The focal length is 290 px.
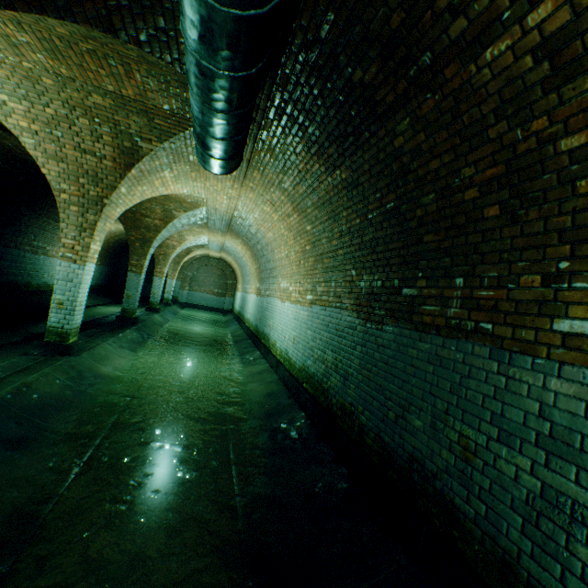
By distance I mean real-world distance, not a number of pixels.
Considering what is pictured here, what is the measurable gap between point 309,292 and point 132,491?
4519 millimetres

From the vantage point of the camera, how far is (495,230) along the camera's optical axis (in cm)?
230

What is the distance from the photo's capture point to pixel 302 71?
3.16m

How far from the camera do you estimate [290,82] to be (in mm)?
3375

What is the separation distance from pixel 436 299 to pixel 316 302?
3.32 meters

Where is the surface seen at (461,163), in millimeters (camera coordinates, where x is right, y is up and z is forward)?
(1414, 1096, 2479)

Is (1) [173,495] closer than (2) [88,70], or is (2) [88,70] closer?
(1) [173,495]

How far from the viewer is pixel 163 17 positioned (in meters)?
2.79

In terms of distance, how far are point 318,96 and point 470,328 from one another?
9.69 feet

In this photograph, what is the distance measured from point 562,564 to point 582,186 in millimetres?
2165

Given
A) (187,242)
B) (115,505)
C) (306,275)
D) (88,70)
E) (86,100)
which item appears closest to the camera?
(115,505)

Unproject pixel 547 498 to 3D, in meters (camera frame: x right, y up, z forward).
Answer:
(1.52, -1.23, 1.76)

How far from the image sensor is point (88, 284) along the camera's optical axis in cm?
618

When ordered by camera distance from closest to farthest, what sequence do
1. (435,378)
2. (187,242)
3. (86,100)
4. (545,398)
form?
1. (545,398)
2. (435,378)
3. (86,100)
4. (187,242)

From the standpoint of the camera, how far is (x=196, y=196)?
8.59 metres

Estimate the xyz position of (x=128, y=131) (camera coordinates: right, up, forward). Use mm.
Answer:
(-2776, 2715, 4922)

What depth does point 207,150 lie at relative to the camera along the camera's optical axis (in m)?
3.42

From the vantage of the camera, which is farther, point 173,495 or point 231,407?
point 231,407

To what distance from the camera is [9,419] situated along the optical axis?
3533mm

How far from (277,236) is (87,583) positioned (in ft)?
24.2

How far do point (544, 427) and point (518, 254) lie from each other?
116cm

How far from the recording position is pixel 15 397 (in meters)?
3.87

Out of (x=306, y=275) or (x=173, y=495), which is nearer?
(x=173, y=495)
